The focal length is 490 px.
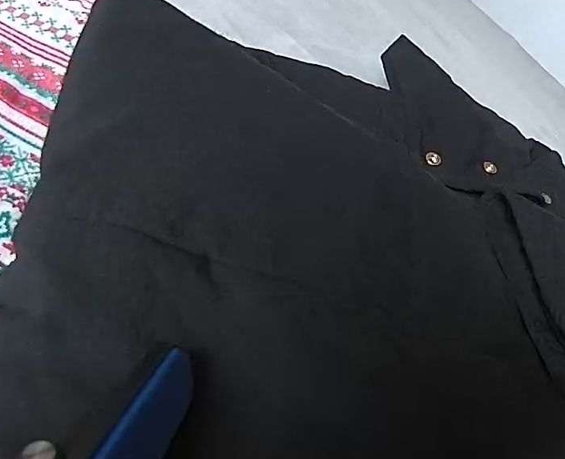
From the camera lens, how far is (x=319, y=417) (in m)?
0.131

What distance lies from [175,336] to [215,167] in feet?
0.195

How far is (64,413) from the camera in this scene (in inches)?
4.14

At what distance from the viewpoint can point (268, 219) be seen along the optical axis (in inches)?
6.31

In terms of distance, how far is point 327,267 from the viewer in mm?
159

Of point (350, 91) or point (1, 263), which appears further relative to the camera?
point (350, 91)

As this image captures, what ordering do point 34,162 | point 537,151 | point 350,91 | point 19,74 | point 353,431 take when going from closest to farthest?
point 353,431 < point 34,162 < point 19,74 < point 350,91 < point 537,151

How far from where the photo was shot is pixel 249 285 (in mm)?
146

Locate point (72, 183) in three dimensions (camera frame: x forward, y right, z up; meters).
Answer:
(0.144, -0.066, 0.013)

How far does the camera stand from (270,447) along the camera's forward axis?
4.84 inches

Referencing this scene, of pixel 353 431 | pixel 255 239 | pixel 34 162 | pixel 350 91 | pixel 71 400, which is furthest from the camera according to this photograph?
pixel 350 91

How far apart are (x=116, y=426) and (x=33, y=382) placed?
3.9cm

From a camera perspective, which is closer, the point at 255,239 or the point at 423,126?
the point at 255,239

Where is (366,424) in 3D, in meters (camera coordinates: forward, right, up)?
(0.134, 0.022, -0.056)

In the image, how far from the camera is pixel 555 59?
1.754 metres

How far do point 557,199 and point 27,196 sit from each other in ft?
1.291

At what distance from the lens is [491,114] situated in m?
0.452

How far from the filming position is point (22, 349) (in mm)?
112

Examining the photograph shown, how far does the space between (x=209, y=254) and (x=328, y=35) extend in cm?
35.0

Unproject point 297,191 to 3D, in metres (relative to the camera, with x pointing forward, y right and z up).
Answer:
(0.170, 0.005, 0.013)

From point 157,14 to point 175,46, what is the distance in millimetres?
25

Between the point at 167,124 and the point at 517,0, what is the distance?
6.906ft
